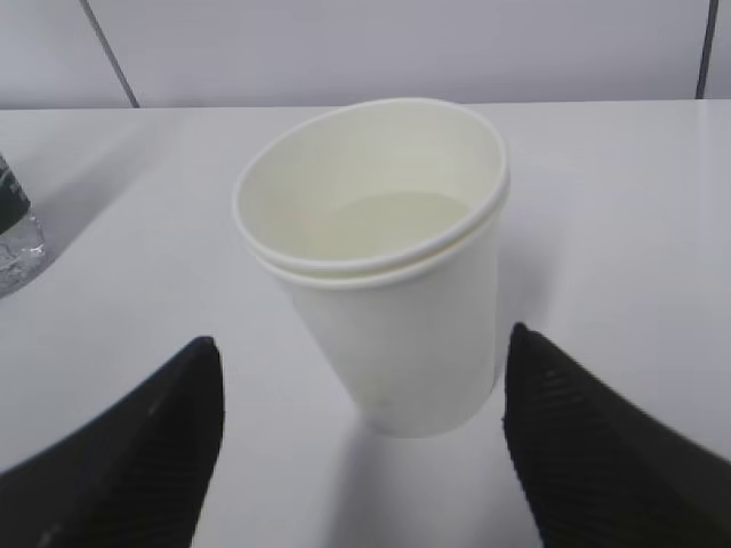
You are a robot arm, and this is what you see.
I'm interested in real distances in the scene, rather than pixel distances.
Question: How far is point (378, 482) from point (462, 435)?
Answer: approximately 31 mm

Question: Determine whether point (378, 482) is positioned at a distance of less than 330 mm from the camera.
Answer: yes

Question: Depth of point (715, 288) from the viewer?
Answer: approximately 205 mm

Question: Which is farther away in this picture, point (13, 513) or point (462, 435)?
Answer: point (462, 435)

